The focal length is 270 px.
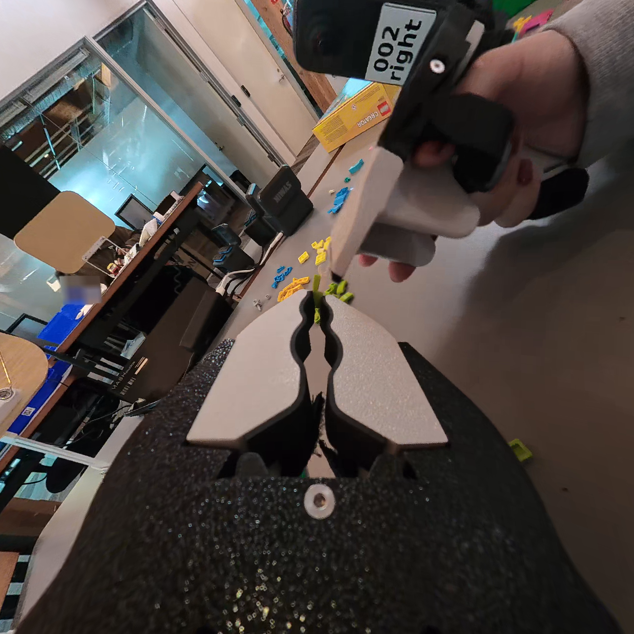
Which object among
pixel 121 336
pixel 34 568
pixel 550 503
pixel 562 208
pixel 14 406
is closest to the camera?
pixel 550 503

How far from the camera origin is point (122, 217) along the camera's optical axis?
2233 millimetres

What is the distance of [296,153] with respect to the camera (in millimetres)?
4485

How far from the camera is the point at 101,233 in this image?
4.325 ft

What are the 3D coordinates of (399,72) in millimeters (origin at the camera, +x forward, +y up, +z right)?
(173, 159, 54)

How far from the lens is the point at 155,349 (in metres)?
0.496

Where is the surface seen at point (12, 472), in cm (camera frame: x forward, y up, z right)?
(124.7, -72.7, -142.9)

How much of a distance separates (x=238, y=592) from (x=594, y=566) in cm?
13.0

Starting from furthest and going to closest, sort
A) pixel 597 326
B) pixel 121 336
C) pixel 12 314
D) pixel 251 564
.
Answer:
pixel 121 336 → pixel 12 314 → pixel 597 326 → pixel 251 564

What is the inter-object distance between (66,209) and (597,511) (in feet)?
5.758

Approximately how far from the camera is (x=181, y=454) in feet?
0.197

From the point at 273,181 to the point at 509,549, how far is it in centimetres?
45.9

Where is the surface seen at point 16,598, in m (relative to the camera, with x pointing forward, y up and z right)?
(0.409, -0.432, -0.463)

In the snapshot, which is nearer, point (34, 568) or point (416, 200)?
point (416, 200)

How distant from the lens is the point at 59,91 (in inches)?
110.98

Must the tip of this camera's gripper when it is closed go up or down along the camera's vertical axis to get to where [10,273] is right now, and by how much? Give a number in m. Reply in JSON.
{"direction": "up", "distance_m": 0.427}

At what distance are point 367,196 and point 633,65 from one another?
0.140m

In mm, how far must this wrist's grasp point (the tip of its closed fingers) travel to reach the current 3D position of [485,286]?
119

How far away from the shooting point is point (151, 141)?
3.288 m

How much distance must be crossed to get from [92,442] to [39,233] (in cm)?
117.5

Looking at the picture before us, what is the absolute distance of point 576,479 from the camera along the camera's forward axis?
10.6 cm

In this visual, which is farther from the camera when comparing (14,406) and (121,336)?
(121,336)

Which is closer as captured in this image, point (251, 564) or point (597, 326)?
point (251, 564)

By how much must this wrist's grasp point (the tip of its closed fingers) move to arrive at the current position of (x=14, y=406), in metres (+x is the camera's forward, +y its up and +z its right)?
(0.134, -0.104, -0.316)

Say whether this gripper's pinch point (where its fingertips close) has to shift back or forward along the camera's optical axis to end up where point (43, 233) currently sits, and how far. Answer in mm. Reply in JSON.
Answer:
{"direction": "forward", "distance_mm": 1025}

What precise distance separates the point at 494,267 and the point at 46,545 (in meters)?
0.705

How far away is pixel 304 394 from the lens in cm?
7.5
